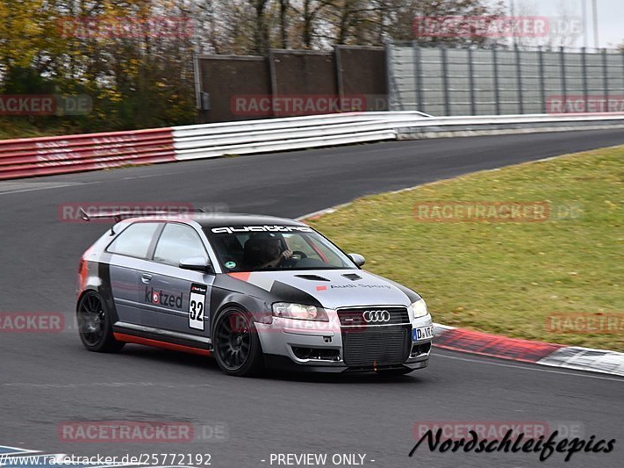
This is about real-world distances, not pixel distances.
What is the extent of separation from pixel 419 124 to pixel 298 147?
8351 millimetres

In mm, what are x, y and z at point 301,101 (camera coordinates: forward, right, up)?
(68626, -362, 4551)

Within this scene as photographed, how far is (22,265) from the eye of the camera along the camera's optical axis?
28.7m

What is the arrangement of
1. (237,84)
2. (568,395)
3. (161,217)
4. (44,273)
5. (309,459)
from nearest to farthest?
1. (309,459)
2. (568,395)
3. (161,217)
4. (44,273)
5. (237,84)

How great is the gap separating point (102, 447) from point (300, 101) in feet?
186

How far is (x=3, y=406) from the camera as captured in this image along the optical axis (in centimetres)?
1442

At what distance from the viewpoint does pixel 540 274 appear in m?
28.3

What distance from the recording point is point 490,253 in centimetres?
3073

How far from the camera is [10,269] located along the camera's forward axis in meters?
28.2

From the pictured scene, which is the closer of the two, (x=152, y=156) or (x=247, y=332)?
(x=247, y=332)

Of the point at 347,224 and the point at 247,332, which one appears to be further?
the point at 347,224

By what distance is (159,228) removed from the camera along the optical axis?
787 inches

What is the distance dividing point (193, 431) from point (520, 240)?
789 inches

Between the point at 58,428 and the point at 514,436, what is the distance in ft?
9.96

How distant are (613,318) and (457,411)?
27.7ft

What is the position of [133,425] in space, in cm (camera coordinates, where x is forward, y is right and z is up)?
(1334, -119, -128)

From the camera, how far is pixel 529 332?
22290mm

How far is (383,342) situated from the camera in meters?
17.1

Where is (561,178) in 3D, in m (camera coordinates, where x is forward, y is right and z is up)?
(43.30, 5.40, 1.20)

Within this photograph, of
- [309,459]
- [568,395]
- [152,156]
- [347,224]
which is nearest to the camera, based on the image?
[309,459]

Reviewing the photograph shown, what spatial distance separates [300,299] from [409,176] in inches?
1136

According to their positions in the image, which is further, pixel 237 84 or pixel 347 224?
pixel 237 84

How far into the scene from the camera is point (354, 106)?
236ft
